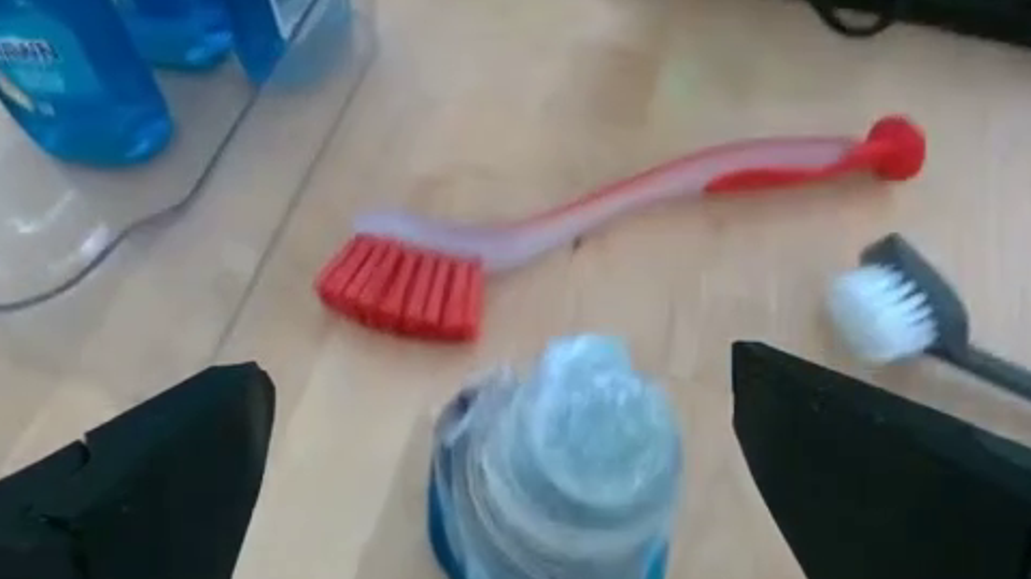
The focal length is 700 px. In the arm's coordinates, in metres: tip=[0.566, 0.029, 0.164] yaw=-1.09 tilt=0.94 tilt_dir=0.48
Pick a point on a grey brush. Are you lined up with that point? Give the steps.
Grey brush: pixel (898, 311)
Spot straight below the gripper: (493, 372)
Offset right in the image ≈ 0.158 m
Offset up in the image ≈ 0.074 m
Image right, in the arm's axes = (cos(yaw), sin(yaw)) = (cos(-1.09), sin(-1.09)) = (0.462, -0.887)
Image up, in the arm's axes = (-sin(yaw), cos(yaw)) = (0.887, 0.462)
Move = offset right × image right + offset up × image up = 0.158 × (0.462, -0.887) + 0.074 × (0.887, 0.462) = (0.139, -0.106) m
New position = tip + move = (0.566, 0.029) + (0.139, -0.106) = (0.705, -0.077) m
Length of the move = √(0.139² + (-0.106)²) = 0.175 m
Lined up (within 0.02 m)? 0.175 ≥ 0.02, so no
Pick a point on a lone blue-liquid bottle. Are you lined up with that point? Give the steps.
Lone blue-liquid bottle: pixel (554, 481)
Spot straight below the gripper: (493, 372)
Offset right in the image ≈ 0.008 m
Offset up in the image ≈ -0.018 m
Image right, in the arm's axes = (cos(yaw), sin(yaw)) = (cos(-1.09), sin(-1.09)) = (0.462, -0.887)
Image up, in the arm's axes = (-sin(yaw), cos(yaw)) = (0.887, 0.462)
Move = offset right × image right + offset up × image up = 0.008 × (0.462, -0.887) + (-0.018) × (0.887, 0.462) = (-0.012, -0.015) m
New position = tip + move = (0.566, 0.029) + (-0.012, -0.015) = (0.554, 0.014) m
Length of the move = √((-0.012)² + (-0.015)²) = 0.019 m
Lined up (within 0.02 m)? 0.019 < 0.02, so yes
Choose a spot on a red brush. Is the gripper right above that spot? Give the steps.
Red brush: pixel (597, 220)
Spot straight below the gripper: (493, 372)
Offset right in the image ≈ 0.062 m
Offset up in the image ≈ 0.131 m
Image right, in the arm's axes = (cos(yaw), sin(yaw)) = (cos(-1.09), sin(-1.09)) = (0.462, -0.887)
Image up, in the arm's axes = (-sin(yaw), cos(yaw)) = (0.887, 0.462)
Move = offset right × image right + offset up × image up = 0.062 × (0.462, -0.887) + 0.131 × (0.887, 0.462) = (0.145, 0.006) m
New position = tip + move = (0.566, 0.029) + (0.145, 0.006) = (0.711, 0.035) m
Length of the move = √(0.145² + 0.006²) = 0.145 m
Lined up (within 0.02 m)? 0.145 ≥ 0.02, so no
